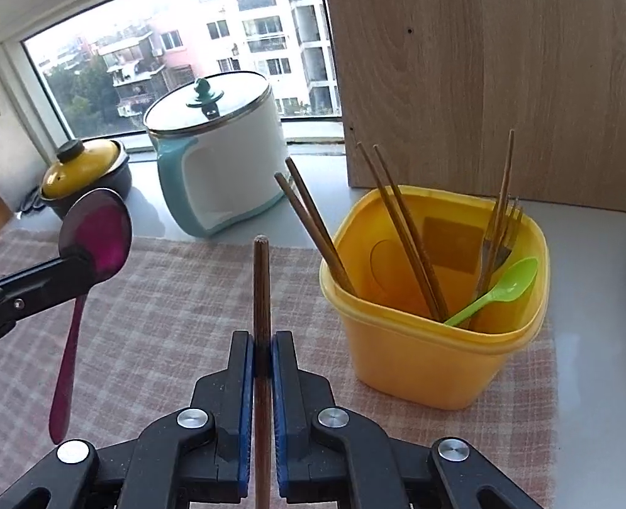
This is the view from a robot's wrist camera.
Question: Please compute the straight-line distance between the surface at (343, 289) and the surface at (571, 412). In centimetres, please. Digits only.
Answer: 25.0

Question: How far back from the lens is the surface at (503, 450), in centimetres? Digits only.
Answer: 26.3

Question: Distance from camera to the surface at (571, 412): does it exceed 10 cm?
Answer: Yes

